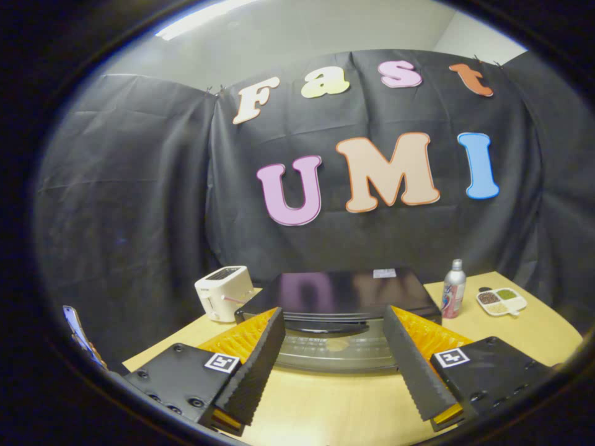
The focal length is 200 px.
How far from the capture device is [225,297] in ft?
1.789

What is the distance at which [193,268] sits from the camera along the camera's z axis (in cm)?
94.1

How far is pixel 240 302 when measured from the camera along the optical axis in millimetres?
601

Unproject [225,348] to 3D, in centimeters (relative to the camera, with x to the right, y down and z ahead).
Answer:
(-4.3, 7.5, 8.4)

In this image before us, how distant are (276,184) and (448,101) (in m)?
0.889

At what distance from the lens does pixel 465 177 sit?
554 mm

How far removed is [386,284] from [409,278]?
0.056 meters

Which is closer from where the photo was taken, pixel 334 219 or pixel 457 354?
pixel 457 354

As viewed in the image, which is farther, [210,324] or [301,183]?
[301,183]

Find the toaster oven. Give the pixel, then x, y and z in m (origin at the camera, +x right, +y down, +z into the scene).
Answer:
[339,294], at (0.072, 0.147, 0.336)

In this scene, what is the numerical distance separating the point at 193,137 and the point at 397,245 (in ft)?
4.083

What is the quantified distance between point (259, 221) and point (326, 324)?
2.410 ft

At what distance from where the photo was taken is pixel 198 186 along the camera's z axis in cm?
101.3

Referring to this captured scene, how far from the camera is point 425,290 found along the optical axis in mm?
281

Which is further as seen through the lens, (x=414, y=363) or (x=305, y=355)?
(x=305, y=355)

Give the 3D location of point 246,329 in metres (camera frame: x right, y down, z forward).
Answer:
(-0.036, 0.075, 0.108)

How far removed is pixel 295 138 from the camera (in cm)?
82.6

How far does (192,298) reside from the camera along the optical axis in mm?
894
